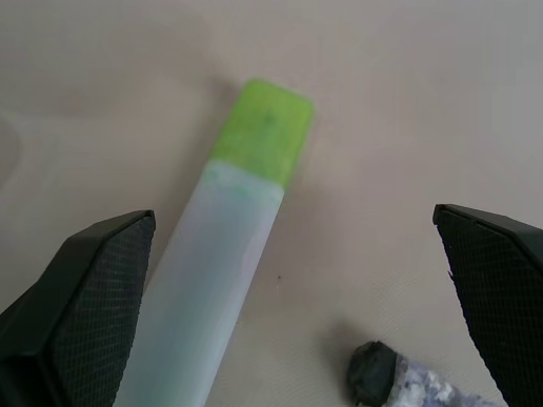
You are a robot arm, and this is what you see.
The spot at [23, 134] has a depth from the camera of 11.9 centimetres.
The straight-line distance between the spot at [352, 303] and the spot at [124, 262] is 7.0 centimetres.
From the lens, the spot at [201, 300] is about 10.5 centimetres away.
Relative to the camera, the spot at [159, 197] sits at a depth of 12.5 centimetres.
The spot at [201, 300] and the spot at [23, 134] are 7.2 centimetres apart.
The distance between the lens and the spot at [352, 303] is 12.5 centimetres.
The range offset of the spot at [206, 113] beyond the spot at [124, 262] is 5.7 centimetres.
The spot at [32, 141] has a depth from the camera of 11.9 centimetres.
